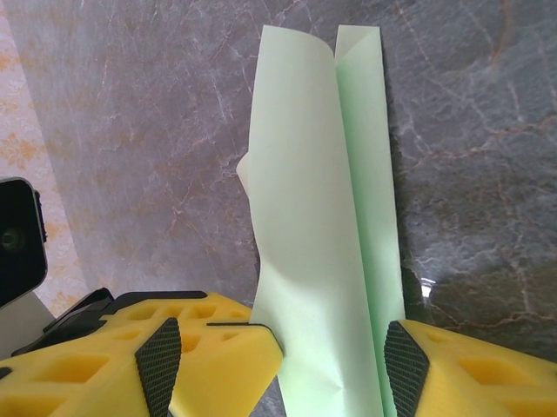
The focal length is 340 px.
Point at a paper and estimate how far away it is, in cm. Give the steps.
Pixel: (314, 291)
Edge pixels: (253, 227), (394, 215)
Size in the image = √((394 - 253)² + (227 - 215)²) = 142 px
Physical size ≈ 4.2 cm
Depth = focal length × physical size / size in the image = 340 × 4.2 / 142 = 10.1 cm
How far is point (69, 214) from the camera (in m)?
0.521
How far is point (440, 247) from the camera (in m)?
0.086
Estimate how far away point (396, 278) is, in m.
0.096
